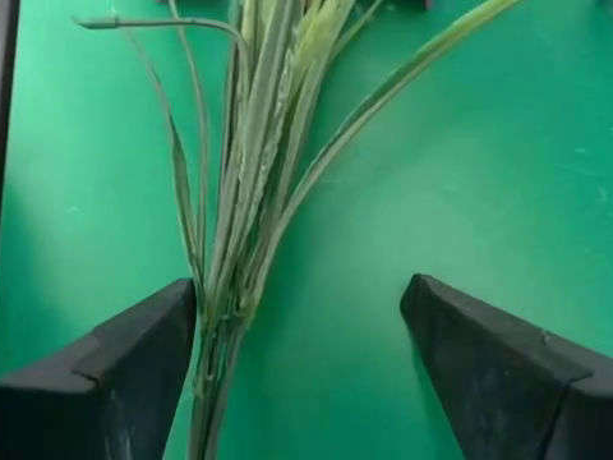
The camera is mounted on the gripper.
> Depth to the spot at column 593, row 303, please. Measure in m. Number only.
0.103
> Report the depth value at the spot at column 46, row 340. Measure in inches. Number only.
4.5
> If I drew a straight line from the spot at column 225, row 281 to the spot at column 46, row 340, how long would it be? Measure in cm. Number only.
6.0
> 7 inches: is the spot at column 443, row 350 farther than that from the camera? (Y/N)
N
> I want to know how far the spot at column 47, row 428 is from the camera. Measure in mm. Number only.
42
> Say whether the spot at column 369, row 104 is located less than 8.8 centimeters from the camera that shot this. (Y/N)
N
